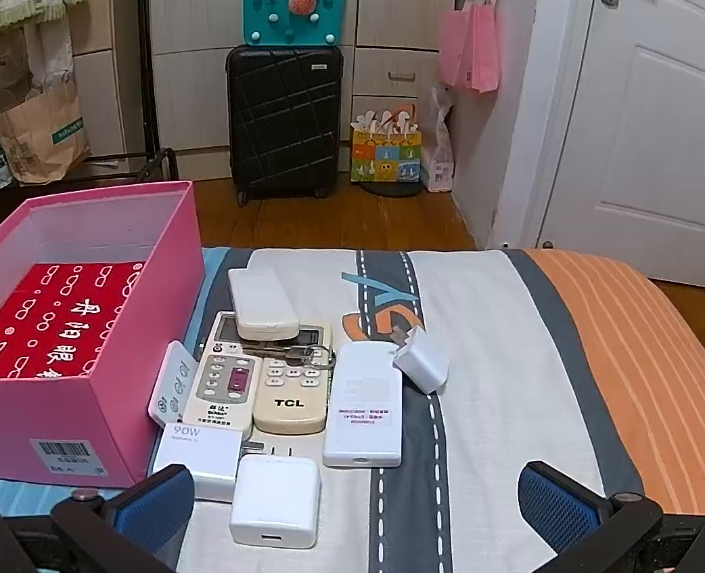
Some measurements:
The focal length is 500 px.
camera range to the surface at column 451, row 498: 0.317 meters
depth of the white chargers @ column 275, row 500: 0.288 meters
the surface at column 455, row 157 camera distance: 1.814 meters
